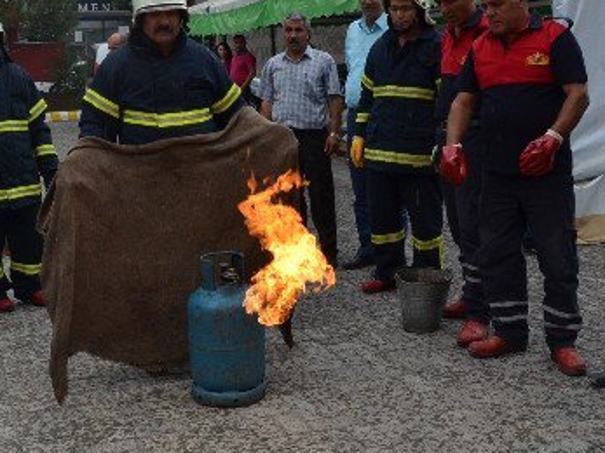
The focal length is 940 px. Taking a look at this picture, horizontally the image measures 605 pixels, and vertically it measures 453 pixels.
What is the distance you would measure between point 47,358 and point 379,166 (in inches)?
98.8

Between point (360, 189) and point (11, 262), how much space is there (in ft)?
9.42

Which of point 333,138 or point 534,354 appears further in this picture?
point 333,138

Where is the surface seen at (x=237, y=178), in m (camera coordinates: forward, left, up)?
(4.94, 0.34, 0.25)

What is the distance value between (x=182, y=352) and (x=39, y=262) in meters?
2.16

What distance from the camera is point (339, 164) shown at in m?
15.2

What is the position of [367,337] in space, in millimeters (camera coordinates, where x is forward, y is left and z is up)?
(5885, -398, -689)

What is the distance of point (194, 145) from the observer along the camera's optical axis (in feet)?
15.9

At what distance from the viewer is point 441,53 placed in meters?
6.12

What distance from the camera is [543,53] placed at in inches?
197

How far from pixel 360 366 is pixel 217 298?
3.71 ft

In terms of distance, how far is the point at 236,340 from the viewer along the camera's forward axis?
457 centimetres

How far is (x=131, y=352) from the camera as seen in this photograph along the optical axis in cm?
495

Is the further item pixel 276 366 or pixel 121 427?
pixel 276 366

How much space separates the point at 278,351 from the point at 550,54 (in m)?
2.25

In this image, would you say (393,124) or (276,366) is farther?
(393,124)

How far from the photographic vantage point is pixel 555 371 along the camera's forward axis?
5.14m

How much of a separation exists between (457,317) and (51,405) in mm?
2813

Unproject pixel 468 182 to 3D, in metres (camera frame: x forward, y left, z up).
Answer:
(5.65, -0.97, 0.26)

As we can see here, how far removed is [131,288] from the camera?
4.86 metres

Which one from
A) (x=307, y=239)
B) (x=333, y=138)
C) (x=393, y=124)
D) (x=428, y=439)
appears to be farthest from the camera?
(x=333, y=138)

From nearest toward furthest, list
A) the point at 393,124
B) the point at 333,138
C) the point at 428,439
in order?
the point at 428,439 → the point at 393,124 → the point at 333,138

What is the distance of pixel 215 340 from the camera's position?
4.54 meters
